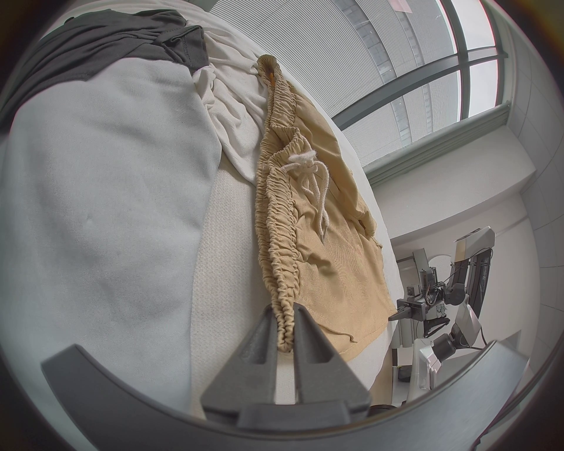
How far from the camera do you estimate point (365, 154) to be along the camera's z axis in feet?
4.997

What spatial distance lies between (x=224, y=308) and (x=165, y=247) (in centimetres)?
4.6

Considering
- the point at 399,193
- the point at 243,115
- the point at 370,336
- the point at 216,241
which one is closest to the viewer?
the point at 216,241

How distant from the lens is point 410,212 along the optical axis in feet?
5.142

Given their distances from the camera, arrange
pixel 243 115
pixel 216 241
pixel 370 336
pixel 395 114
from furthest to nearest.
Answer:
1. pixel 395 114
2. pixel 370 336
3. pixel 243 115
4. pixel 216 241

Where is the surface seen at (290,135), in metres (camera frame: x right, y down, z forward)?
(0.008, -0.085, 0.131)

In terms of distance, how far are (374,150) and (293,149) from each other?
187.0 centimetres

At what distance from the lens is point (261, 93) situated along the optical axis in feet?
0.453

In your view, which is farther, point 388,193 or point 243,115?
point 388,193

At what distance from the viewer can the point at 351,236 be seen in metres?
0.248

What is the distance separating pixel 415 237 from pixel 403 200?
0.580 m

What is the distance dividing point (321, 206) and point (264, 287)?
0.096 metres

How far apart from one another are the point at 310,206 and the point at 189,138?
4.51 inches

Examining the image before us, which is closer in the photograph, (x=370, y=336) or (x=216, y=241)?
(x=216, y=241)

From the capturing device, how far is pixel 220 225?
96 mm

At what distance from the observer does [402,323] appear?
1559mm

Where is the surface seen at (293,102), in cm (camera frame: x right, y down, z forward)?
(1.3, -14.1, 14.4)

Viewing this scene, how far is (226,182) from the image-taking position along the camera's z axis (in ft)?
0.360

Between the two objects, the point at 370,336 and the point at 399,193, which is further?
the point at 399,193

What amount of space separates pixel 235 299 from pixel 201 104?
0.435ft

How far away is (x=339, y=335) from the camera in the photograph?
0.399 feet

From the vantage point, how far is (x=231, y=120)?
10.4cm

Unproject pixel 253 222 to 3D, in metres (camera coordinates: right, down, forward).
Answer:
(-0.022, -0.002, 0.116)
